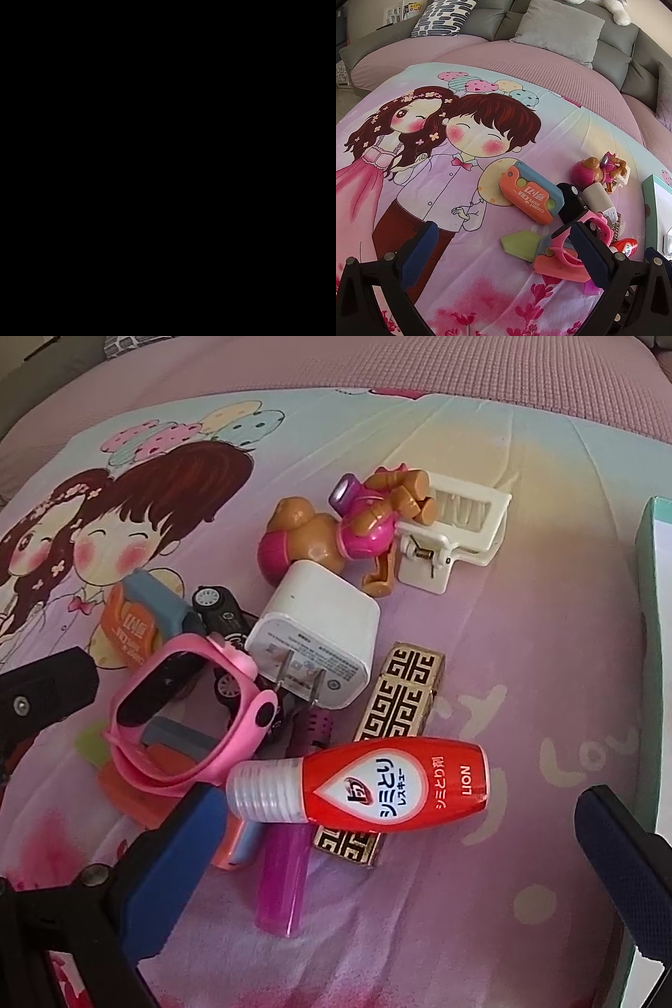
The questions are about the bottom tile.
Does the white charger located at (315, 631) measure less than 2 cm from side to side?
Options: Yes | No
No

How far is the gold-patterned case located at (397, 707) from the white hair clip located at (458, 529)?
Options: 8.0 cm | 18.6 cm | 12.2 cm | 5.2 cm
8.0 cm

Distance of the pink watch located at (199, 720) relative to the red bottle located at (369, 789)?
Options: 9.0 cm | 17.9 cm
9.0 cm

